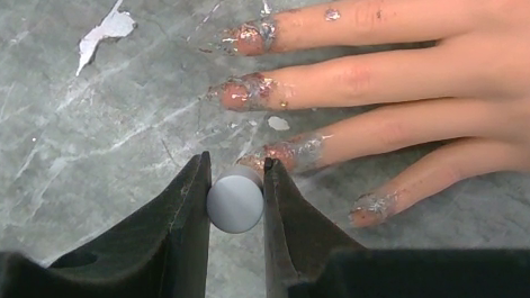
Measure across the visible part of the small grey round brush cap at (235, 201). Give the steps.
Physical size ≈ 1.8 cm
Edge pixels: (235, 171), (235, 233)
Size in the image = 233 − 171 = 62 px
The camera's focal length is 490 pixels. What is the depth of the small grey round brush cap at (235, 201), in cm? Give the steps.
Depth = focal length × physical size / size in the image = 490 × 1.8 / 62 = 14.2 cm
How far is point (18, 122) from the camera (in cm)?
21.8
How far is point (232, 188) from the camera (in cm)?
13.8
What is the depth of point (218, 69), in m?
0.200
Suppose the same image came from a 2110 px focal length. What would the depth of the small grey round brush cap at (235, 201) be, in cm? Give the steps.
Depth = focal length × physical size / size in the image = 2110 × 1.8 / 62 = 61.3 cm
